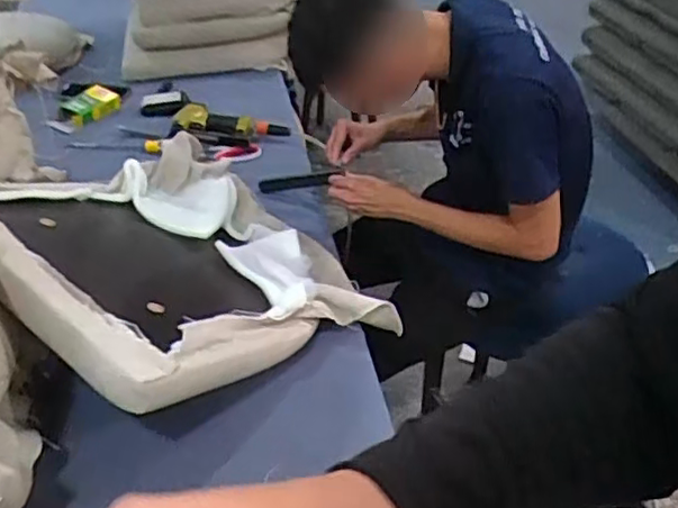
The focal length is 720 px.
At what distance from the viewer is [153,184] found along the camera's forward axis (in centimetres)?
116.8

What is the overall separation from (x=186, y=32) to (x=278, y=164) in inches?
20.55

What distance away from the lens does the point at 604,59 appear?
2265mm

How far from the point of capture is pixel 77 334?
0.76 meters

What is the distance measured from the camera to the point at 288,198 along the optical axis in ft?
4.37

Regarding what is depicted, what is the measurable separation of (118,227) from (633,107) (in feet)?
5.67

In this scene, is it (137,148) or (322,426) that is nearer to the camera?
(322,426)

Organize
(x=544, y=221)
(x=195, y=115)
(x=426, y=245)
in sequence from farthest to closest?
(x=195, y=115) > (x=426, y=245) > (x=544, y=221)

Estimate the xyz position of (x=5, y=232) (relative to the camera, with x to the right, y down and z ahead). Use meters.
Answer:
(-0.408, -0.027, 0.870)

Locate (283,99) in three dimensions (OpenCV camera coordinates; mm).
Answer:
(-156, -436, 2022)

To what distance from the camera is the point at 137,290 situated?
3.390 ft

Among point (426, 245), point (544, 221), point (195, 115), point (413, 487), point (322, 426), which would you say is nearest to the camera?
point (413, 487)

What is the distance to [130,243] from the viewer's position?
103.8 cm

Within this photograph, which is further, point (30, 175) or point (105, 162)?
point (105, 162)

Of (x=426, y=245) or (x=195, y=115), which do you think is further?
(x=195, y=115)

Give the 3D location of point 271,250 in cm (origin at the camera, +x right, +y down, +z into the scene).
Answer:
(-9.9, -0.6, 105.4)

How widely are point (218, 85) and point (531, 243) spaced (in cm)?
105.5

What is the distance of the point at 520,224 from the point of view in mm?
1127

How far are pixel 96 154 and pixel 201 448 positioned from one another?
86.8 centimetres

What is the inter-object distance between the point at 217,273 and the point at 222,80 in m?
1.01

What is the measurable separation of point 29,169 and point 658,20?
1954 mm

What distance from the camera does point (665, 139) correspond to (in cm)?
218.9

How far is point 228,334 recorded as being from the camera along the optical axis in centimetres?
84.6
